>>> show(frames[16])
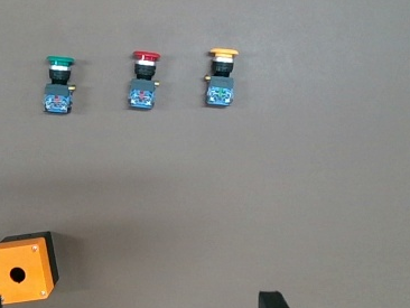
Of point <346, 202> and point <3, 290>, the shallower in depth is point <3, 290>.
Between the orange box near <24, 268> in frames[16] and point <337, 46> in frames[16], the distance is 533 mm.
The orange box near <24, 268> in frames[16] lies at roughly 569 mm from the camera.
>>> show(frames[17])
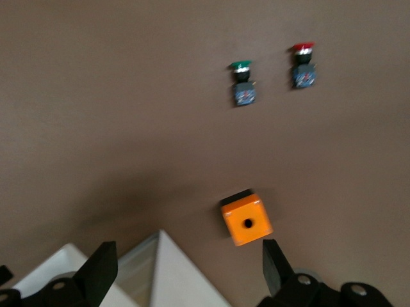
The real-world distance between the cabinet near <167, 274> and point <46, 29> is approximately 471 mm.
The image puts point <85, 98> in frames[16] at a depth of 609 mm.
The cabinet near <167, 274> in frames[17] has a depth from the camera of 410 mm.
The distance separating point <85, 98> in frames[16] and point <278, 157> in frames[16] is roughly 291 mm.
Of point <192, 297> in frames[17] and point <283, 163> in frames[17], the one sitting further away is point <283, 163> in frames[17].
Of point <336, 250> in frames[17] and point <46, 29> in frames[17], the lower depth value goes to point <46, 29> in frames[17].
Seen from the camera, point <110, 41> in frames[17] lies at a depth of 442 mm.
